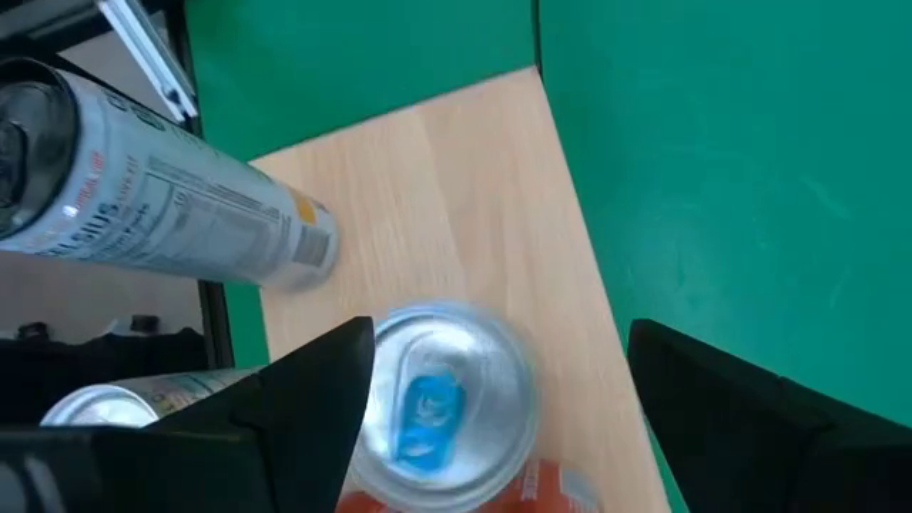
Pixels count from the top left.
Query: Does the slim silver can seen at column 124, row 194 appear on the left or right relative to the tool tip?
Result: Left for the slim silver can seen at column 124, row 194.
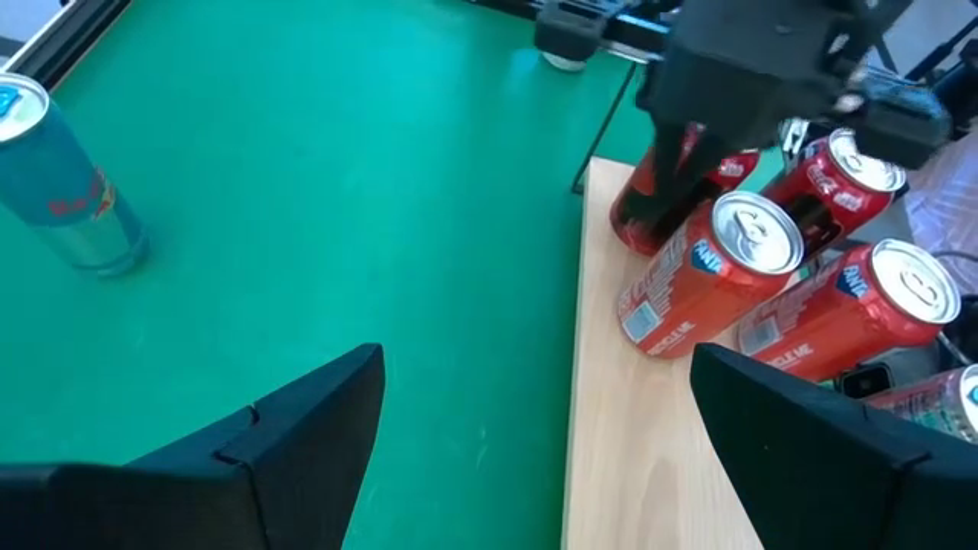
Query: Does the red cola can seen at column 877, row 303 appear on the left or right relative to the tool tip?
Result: Right for the red cola can seen at column 877, row 303.
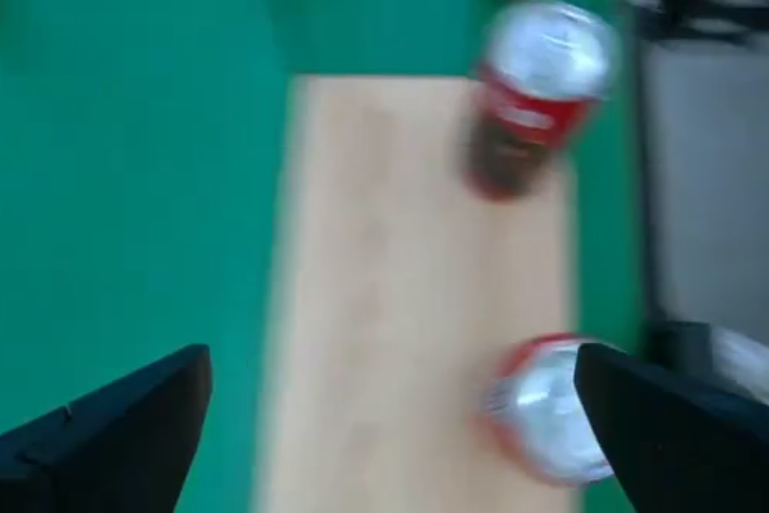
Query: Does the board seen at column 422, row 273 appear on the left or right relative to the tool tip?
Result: Right for the board.
